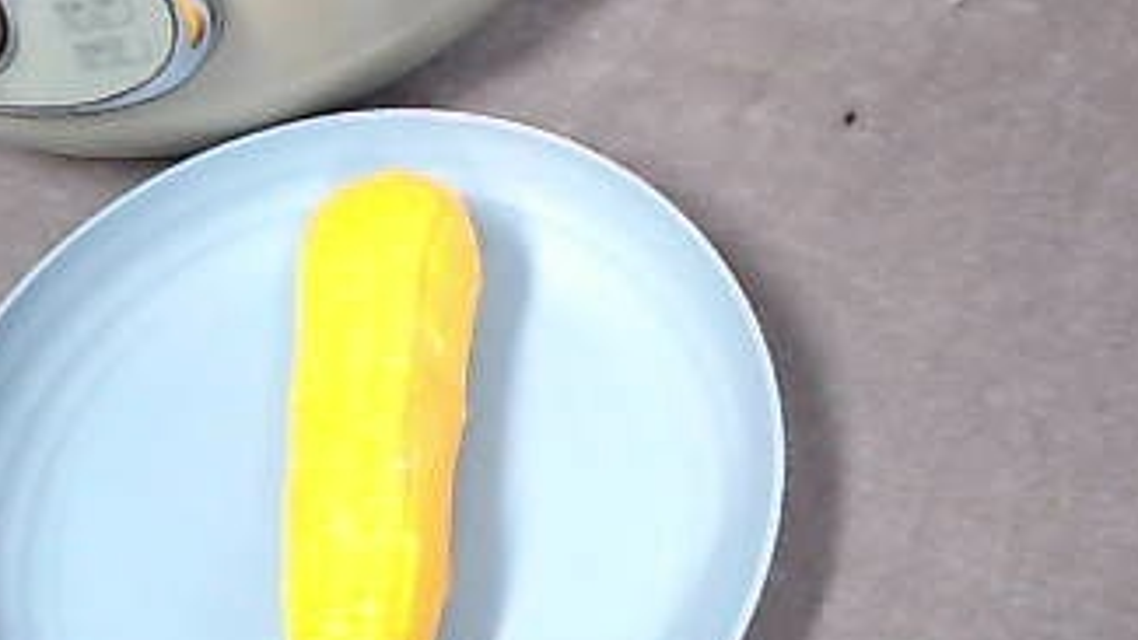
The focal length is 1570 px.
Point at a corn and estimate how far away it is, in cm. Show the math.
Location: (386, 267)
Edges: (291, 445), (456, 455)
Apparent span = √((456 - 291)² + (455 - 445)²) = 165 px
Physical span ≈ 3.6 cm
Depth = focal length × physical span / apparent span = 1570 × 3.6 / 165 = 34.3 cm
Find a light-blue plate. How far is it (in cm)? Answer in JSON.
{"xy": [89, 533], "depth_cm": 38.3}
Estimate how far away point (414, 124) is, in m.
0.395
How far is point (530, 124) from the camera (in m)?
0.416
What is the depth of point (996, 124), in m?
0.381
